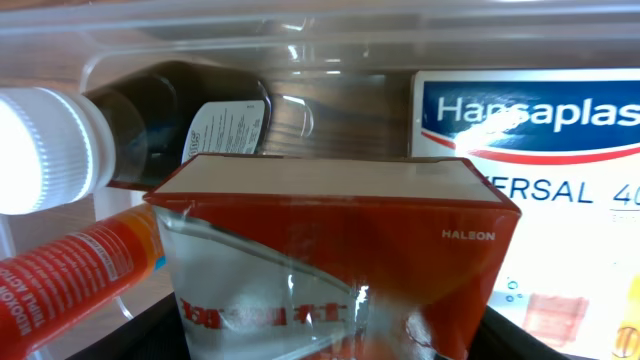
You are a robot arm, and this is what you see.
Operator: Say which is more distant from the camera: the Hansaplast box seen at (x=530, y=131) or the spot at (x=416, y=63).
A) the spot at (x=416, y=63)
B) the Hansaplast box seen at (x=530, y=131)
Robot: A
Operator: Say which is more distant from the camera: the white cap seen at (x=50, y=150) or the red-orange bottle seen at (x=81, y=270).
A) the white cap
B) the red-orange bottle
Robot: B
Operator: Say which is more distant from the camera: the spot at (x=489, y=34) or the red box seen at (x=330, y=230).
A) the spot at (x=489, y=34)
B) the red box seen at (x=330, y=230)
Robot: A
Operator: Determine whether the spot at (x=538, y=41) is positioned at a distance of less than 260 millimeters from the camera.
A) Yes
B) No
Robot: A
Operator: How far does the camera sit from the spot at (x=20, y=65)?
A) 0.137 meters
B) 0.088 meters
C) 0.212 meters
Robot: C
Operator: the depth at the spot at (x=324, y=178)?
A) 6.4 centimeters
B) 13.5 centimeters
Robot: A
